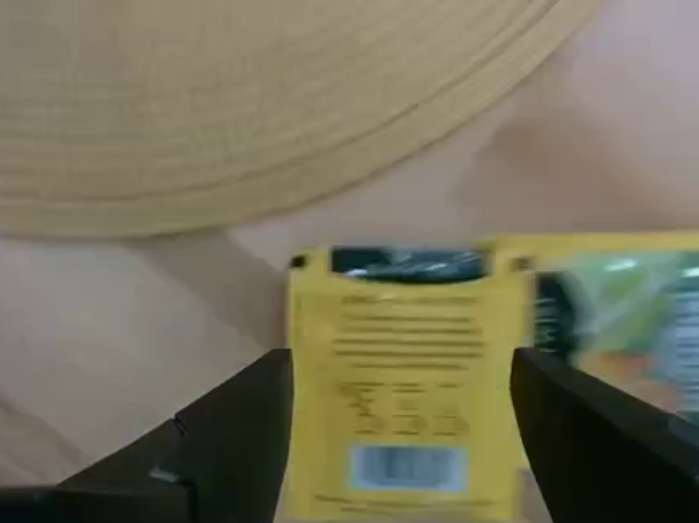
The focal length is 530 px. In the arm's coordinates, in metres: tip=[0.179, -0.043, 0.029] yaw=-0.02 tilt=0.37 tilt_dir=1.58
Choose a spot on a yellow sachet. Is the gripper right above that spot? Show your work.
Yellow sachet: pixel (409, 388)
Going straight down, the gripper lands at: (403, 356)
Offset right in the picture ≈ 0.001 m
Offset up in the picture ≈ -0.009 m
Picture right, in the arm's axes = (cos(yaw), sin(yaw)) = (cos(-0.02), sin(-0.02)) = (1.000, -0.020)
Picture up, in the arm's axes = (-sin(yaw), cos(yaw)) = (0.020, 1.000)
Move = offset right * picture right + offset up * picture up = 0.001 * (1.000, -0.020) + (-0.009) * (0.020, 1.000) = (0.001, -0.009) m
Goal = tip + move = (0.179, -0.043) + (0.001, -0.009) = (0.180, -0.052) m
Distance to move = sqrt(0.001^2 + (-0.009)^2) = 0.009 m
Lined up (within 0.02 m)? 0.009 < 0.02, so yes
